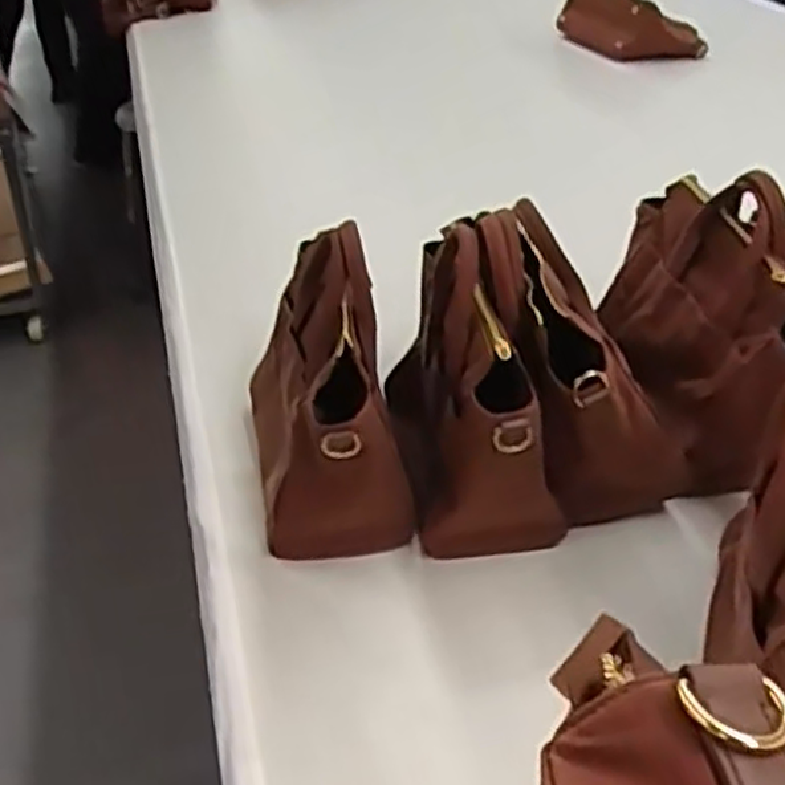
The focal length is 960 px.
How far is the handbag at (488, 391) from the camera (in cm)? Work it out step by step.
Edge pixels: (449, 223), (524, 551)
Real size: about 29.9 cm
Size in pixels = sqrt((524 - 449)^2 + (551 - 223)^2) = 336 px
Distance from the camera = focal length * real size / size in pixels = 960 * 29.9 / 336 = 85.4 cm
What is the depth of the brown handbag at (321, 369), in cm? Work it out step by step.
Edge pixels: (306, 239), (345, 557)
Real size: about 28.2 cm
Size in pixels = sqrt((345 - 306)^2 + (557 - 239)^2) = 320 px
Distance from the camera = focal length * real size / size in pixels = 960 * 28.2 / 320 = 84.6 cm
